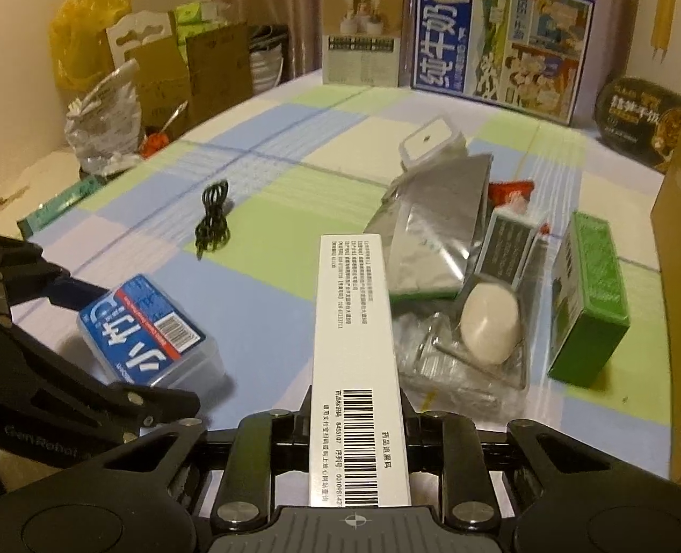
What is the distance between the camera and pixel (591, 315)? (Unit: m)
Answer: 0.175 meters.
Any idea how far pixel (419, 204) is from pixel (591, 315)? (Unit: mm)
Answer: 133 millimeters.
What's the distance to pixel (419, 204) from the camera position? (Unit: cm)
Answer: 26.2 centimeters.
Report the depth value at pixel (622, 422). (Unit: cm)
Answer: 18.0 centimeters.
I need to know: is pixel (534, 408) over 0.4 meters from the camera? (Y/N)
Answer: N.
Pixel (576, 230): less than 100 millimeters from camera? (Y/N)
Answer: N.
